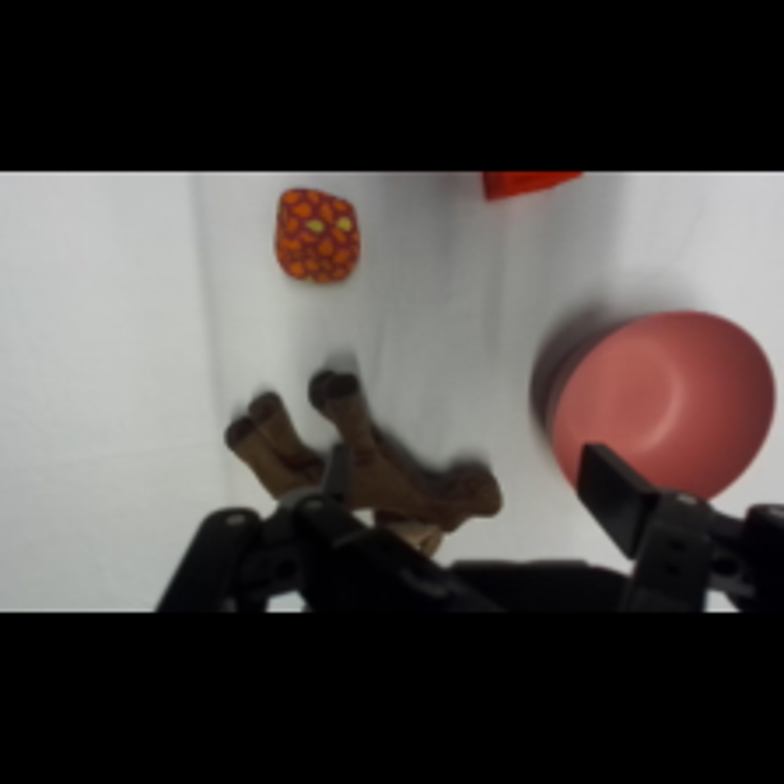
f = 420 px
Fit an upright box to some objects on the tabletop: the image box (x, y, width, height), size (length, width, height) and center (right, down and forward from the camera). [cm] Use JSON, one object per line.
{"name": "orange patterned beanbag", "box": [276, 189, 84, 95], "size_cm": [6.6, 6.2, 4.0], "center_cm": [-5.5, -11.9, 33.2]}

